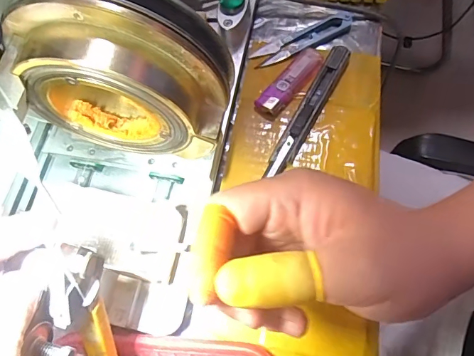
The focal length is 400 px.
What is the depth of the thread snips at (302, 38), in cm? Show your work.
Edges: (252, 57), (350, 16)
True size ≈ 10.4 cm
Size in the image = √((350 − 252)² + (57 − 16)²) = 106 px
Depth = focal length × true size / size in the image = 400 × 10.4 / 106 = 39.2 cm
